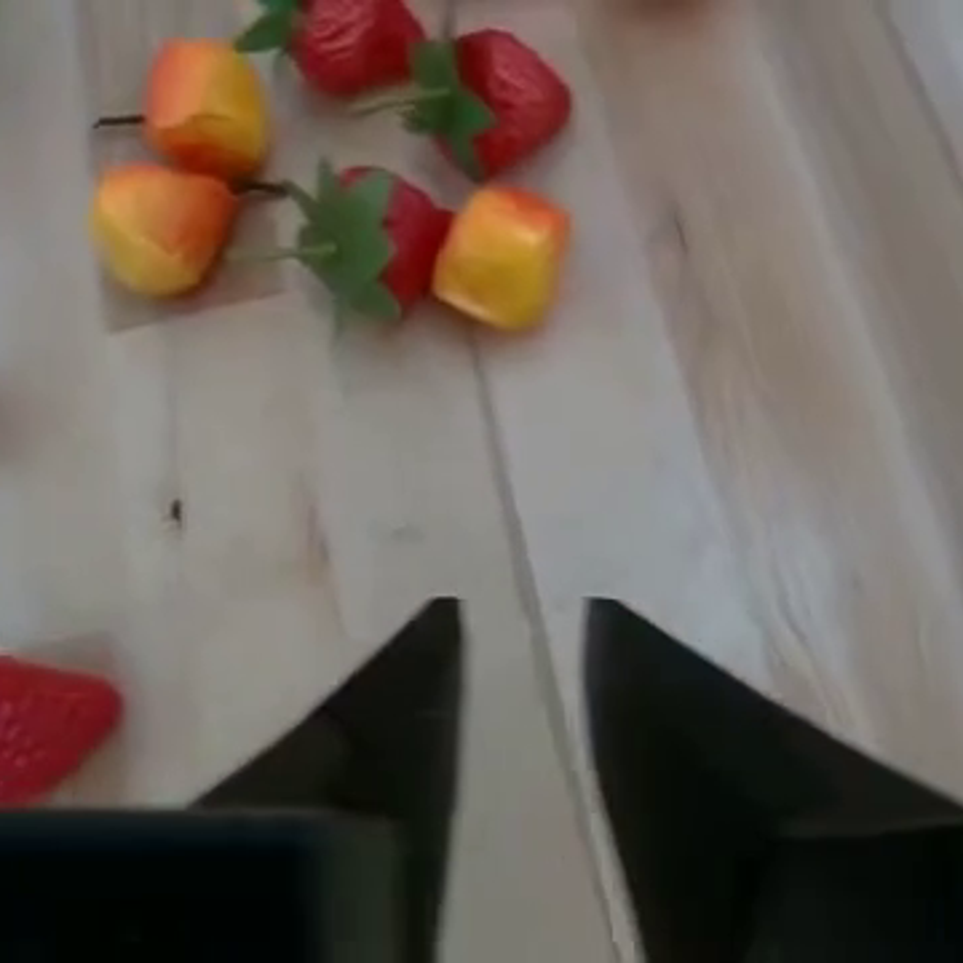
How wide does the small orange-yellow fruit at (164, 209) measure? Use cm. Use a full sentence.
For the small orange-yellow fruit at (164, 209), the width is 3.0 centimeters.

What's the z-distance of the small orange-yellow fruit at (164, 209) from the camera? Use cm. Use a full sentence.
The distance between the lens and the small orange-yellow fruit at (164, 209) is 19.6 centimeters.

